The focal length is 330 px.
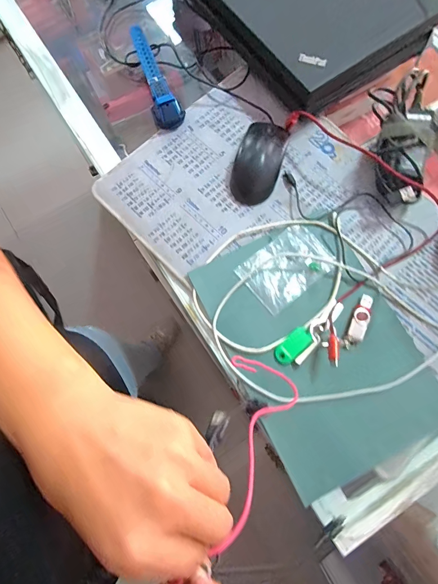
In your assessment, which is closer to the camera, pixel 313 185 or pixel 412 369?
pixel 412 369

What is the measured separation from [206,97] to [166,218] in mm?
191

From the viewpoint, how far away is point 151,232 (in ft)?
1.342

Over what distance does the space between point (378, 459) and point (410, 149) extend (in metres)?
0.340

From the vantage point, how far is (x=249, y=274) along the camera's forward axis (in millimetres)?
380

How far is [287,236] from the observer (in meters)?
0.396

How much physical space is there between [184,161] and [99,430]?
0.363 m

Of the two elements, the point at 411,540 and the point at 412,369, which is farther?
the point at 411,540

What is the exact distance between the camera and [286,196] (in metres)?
0.416

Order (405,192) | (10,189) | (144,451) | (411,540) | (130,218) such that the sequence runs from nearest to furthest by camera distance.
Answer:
(144,451)
(405,192)
(130,218)
(411,540)
(10,189)

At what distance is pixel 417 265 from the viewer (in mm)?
387

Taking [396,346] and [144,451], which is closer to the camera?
[144,451]

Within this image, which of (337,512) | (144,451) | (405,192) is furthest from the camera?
(405,192)

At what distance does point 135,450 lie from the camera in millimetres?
151

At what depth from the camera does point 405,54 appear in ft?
1.445

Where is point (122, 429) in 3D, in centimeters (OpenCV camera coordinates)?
(-4.6, 6.6, 15.9)

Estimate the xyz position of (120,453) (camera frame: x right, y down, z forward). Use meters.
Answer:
(-0.045, 0.073, 0.149)

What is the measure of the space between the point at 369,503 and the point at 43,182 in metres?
1.933

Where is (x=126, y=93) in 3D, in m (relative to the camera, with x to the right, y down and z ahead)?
(-0.166, -0.357, 0.594)

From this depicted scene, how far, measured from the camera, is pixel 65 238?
157.7 cm

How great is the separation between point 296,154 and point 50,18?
586 mm

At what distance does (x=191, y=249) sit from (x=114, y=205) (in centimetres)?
11.6

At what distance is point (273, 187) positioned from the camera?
0.415 m
